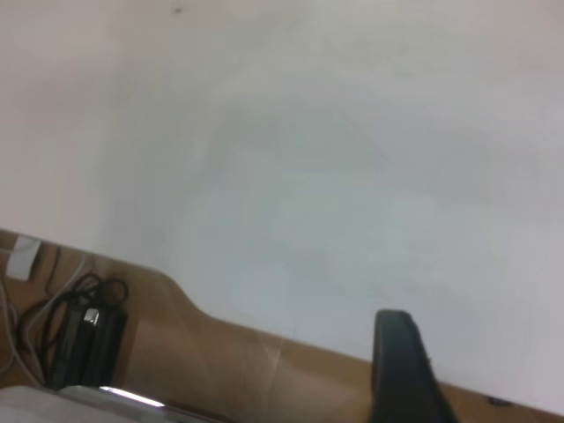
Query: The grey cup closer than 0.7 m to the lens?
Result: Not in the image.
Query: Could you estimate how far point (122, 313) is from the camera (meters)?
Result: 1.497 m.
Query: Find the black box and give the pixel.
Result: (83, 339)
